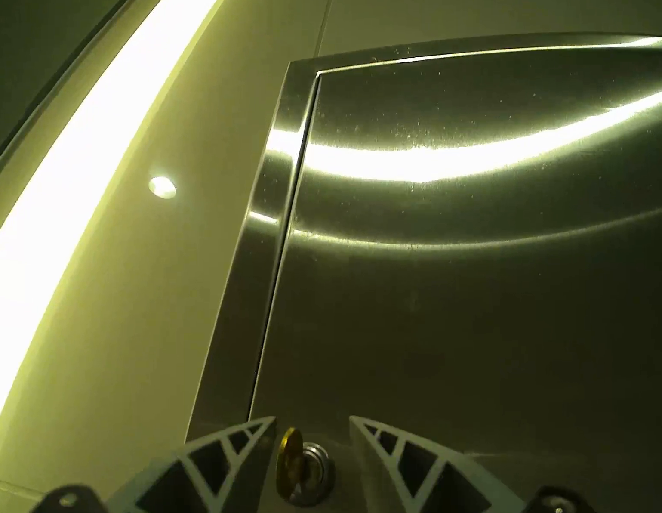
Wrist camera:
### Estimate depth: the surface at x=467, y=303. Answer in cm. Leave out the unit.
16.8

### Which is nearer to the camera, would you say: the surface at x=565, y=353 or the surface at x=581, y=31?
surface at x=565, y=353

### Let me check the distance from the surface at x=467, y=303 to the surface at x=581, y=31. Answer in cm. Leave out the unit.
24.0

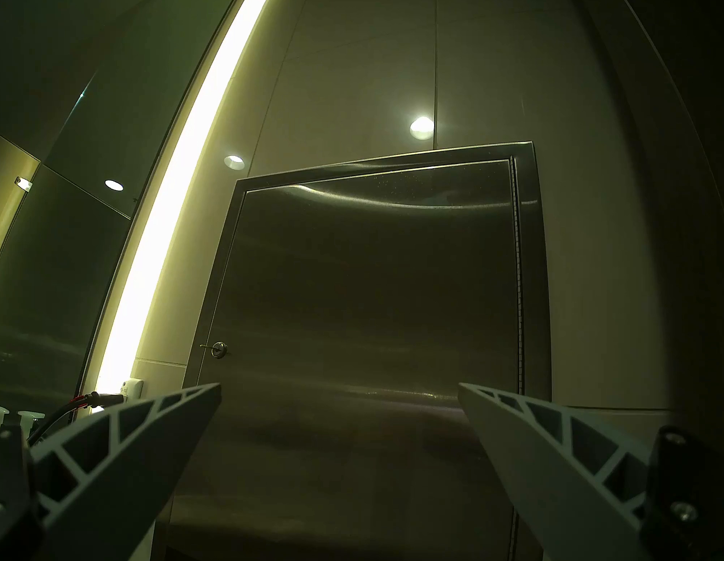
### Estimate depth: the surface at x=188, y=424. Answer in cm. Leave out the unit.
8.8

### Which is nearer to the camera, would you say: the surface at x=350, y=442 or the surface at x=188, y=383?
surface at x=350, y=442

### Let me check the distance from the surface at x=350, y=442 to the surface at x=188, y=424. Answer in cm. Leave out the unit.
29.7

